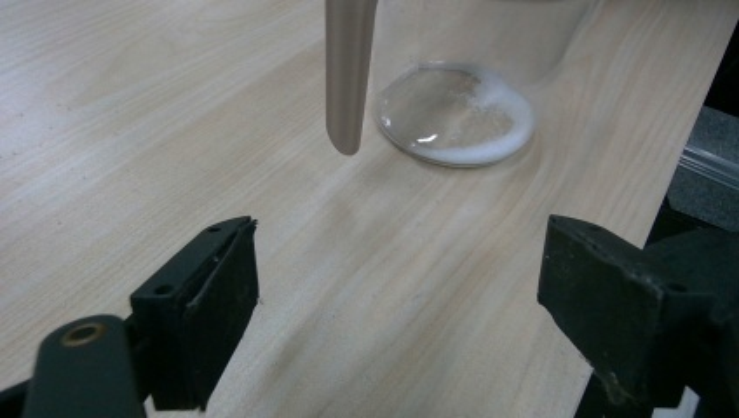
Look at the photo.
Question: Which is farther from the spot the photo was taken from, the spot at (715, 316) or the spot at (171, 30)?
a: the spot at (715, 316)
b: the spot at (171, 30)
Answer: b: the spot at (171, 30)

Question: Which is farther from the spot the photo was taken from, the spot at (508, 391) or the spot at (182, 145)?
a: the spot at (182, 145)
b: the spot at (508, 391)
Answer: a: the spot at (182, 145)

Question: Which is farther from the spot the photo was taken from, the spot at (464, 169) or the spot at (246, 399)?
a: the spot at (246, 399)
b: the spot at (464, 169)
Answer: b: the spot at (464, 169)

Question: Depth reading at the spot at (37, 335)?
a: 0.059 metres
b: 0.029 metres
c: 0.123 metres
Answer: c: 0.123 metres

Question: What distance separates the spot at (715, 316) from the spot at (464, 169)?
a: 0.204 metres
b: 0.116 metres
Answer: b: 0.116 metres

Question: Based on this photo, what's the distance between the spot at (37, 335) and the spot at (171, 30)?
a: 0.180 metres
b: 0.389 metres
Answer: a: 0.180 metres

